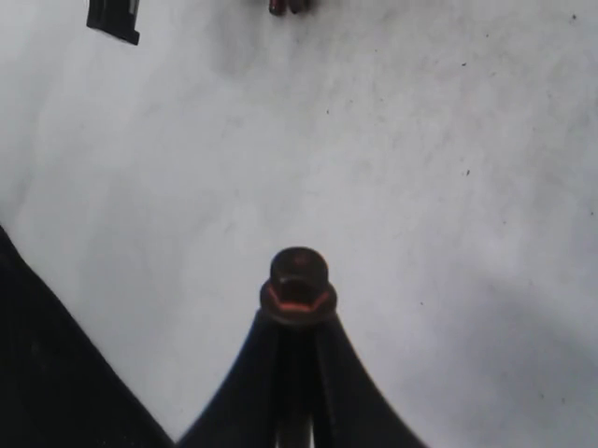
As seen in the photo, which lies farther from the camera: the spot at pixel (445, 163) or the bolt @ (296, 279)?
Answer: the spot at pixel (445, 163)
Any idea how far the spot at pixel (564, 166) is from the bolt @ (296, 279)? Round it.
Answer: 15cm
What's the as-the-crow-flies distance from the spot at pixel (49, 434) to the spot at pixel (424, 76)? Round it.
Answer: 30cm
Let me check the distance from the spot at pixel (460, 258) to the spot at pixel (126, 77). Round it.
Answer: 23cm
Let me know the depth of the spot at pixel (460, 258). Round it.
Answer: 22cm
